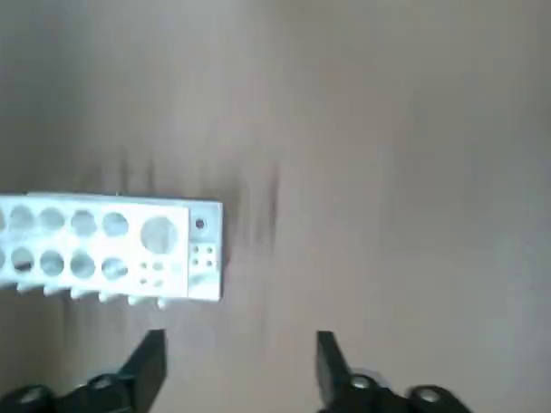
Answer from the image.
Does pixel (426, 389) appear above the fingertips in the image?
No.
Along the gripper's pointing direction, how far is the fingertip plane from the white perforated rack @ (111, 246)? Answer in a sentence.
Ignoring sideways offset, the white perforated rack @ (111, 246) is ahead of the fingertips along the gripper's axis by 12.1 cm.
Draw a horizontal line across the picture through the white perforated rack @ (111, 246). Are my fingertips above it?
No.
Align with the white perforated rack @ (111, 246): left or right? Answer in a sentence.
To bring the tool in line with the white perforated rack @ (111, 246), nudge it left.
